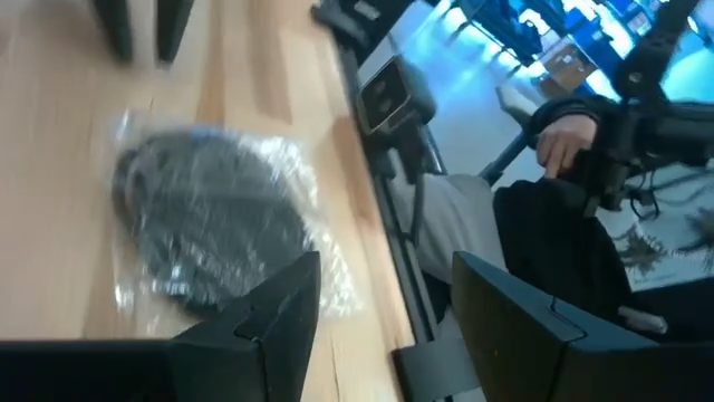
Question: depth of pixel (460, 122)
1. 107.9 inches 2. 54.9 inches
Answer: 1

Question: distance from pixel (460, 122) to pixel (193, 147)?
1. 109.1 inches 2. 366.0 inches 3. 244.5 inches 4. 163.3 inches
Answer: 1

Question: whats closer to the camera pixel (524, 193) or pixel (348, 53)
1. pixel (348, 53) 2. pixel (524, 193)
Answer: 1

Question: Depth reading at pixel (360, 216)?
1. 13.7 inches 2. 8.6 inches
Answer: 2

